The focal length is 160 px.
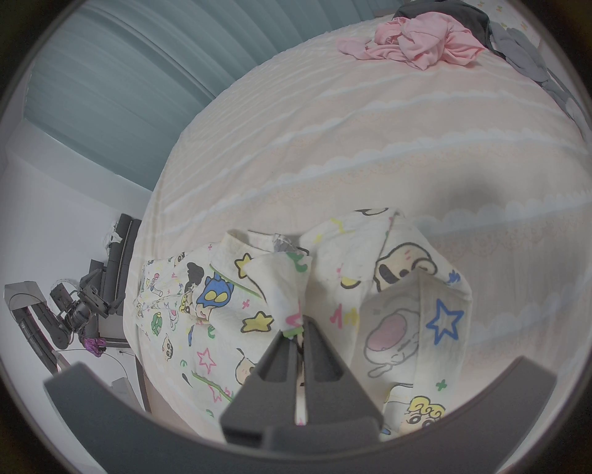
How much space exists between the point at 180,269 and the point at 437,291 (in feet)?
0.947

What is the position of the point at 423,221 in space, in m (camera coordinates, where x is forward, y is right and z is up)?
(0.094, 0.090, 0.011)

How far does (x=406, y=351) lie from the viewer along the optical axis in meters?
0.075

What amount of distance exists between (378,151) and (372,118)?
0.182 feet

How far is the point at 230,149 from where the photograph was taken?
284mm

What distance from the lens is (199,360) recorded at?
0.124 metres

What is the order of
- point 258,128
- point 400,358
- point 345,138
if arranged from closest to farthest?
point 400,358
point 345,138
point 258,128

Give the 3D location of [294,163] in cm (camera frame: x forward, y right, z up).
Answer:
(17.2, -0.1, 8.4)

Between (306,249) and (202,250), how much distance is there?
0.140 metres

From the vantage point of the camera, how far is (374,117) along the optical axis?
0.454 feet

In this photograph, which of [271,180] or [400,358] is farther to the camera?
[271,180]

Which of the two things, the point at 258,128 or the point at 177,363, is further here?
the point at 258,128

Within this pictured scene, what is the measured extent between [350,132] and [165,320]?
38.3 centimetres

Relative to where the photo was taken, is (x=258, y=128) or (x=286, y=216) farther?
(x=258, y=128)

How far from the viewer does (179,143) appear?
0.779m

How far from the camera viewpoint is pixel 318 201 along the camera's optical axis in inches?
5.56

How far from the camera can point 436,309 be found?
0.245ft

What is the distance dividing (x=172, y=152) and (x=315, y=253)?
1.186m

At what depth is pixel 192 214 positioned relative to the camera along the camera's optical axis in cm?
27.5

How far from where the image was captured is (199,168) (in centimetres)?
35.3

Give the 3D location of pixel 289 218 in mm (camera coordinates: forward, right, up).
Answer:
(151, -5, 18)

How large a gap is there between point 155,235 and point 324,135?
0.520 metres

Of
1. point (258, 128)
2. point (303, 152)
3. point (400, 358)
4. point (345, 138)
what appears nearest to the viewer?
point (400, 358)
